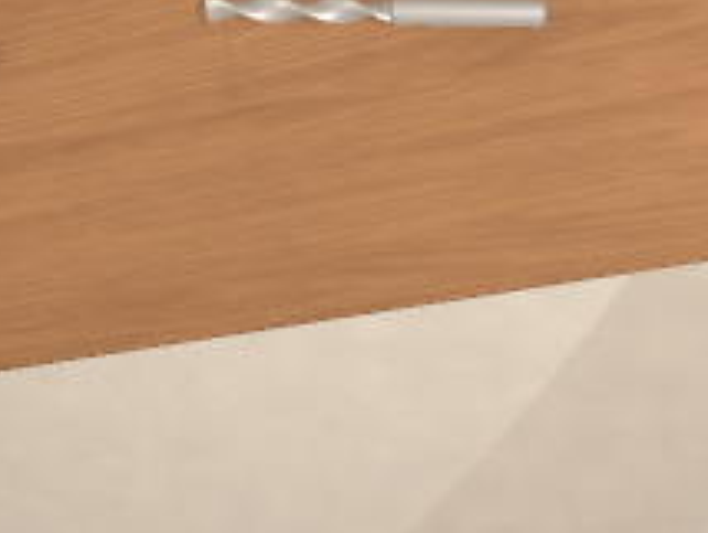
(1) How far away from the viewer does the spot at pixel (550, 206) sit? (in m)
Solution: 0.319 m
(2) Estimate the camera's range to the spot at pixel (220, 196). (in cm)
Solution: 33.3 cm
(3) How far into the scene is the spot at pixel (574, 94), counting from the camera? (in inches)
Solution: 11.7 in
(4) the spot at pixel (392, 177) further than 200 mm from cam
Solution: yes
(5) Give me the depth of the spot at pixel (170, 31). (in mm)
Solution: 305 mm
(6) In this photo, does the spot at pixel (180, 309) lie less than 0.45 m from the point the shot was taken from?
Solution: yes
